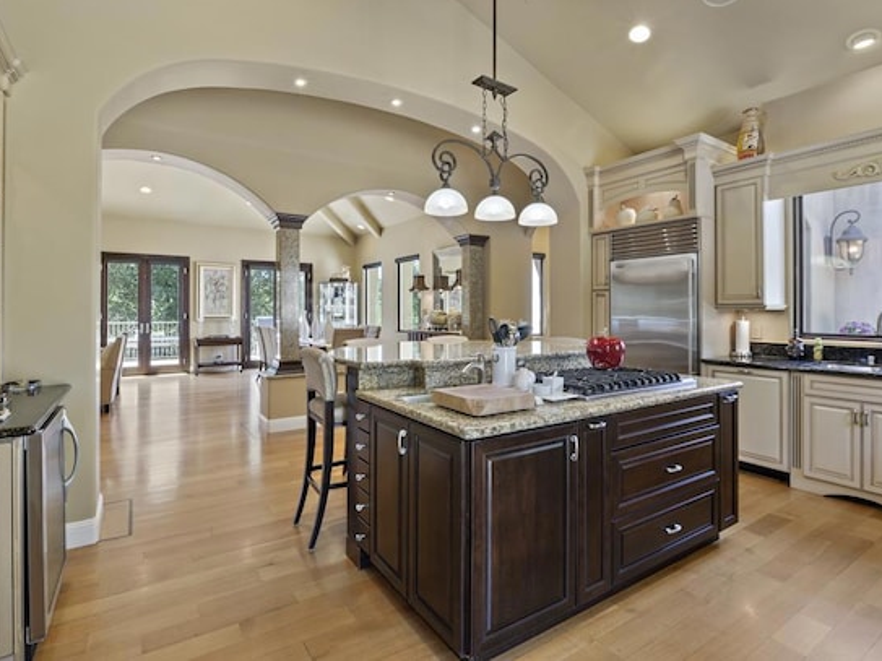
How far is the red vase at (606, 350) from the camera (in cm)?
283.8
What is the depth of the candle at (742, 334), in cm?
416.8
